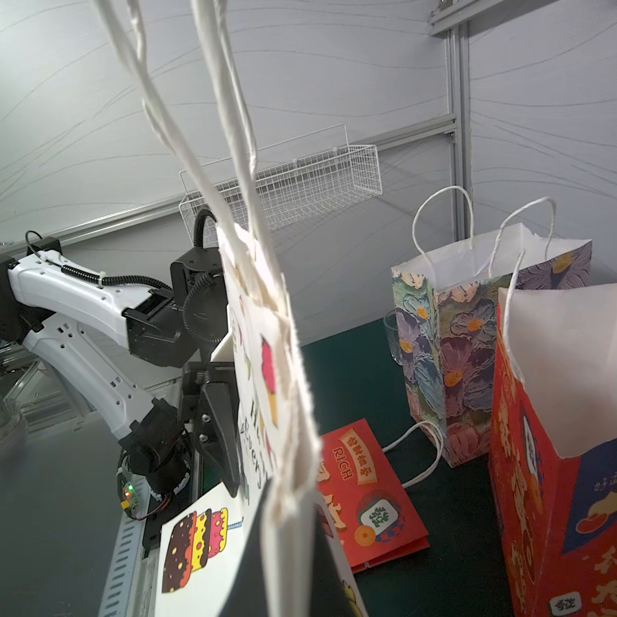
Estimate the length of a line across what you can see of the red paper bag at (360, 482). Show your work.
Real size ≈ 20.1 cm
Opposite edges: (338, 429), (393, 559)
Apparent size = sqrt((393 - 338)^2 + (559 - 429)^2) = 141 px
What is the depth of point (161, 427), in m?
0.53
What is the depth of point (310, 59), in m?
0.70
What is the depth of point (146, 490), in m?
0.57
